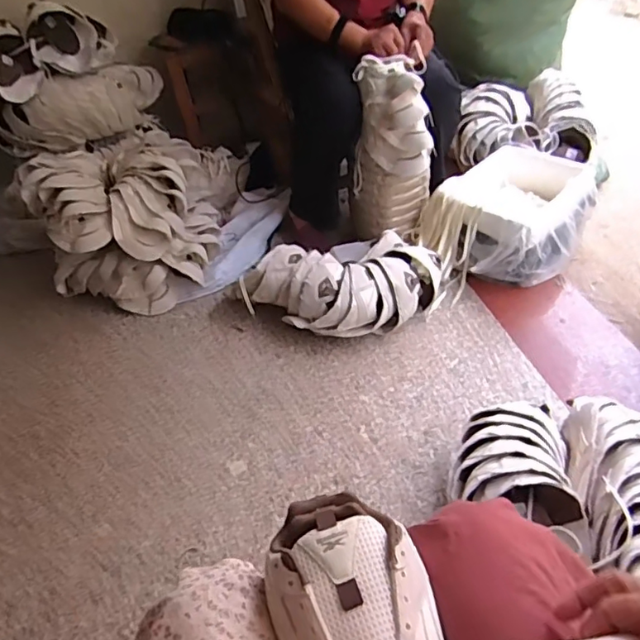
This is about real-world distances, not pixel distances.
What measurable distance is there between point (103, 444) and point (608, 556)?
0.904 metres

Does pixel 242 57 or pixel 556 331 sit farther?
pixel 242 57

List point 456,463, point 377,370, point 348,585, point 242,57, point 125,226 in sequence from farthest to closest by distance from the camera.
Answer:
point 242,57 → point 125,226 → point 377,370 → point 456,463 → point 348,585

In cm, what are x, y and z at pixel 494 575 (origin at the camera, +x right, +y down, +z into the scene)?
(13.6, 20.1, 42.9)

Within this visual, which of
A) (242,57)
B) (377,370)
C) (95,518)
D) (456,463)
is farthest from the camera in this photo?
(242,57)

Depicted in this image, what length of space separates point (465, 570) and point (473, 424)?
513 mm

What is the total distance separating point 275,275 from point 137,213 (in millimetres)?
370

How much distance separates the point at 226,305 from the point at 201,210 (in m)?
0.311

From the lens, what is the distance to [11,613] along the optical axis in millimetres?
873

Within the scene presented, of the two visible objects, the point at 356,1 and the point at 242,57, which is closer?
the point at 356,1

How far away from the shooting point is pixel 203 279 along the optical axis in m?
1.428

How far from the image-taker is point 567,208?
4.427 ft

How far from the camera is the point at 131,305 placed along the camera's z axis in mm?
1391

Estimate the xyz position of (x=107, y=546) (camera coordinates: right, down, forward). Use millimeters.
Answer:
(-362, 388, 942)

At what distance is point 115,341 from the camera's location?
4.362 feet

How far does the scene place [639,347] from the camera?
1170 millimetres

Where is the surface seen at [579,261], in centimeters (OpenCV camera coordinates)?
(66.3, -14.9, 141.0)

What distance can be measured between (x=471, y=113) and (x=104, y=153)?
3.645ft

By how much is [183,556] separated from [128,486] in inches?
7.56

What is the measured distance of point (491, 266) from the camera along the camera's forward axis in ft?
4.213

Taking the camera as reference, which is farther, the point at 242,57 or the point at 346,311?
the point at 242,57

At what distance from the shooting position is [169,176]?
53.53 inches

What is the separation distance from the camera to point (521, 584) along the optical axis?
0.424m
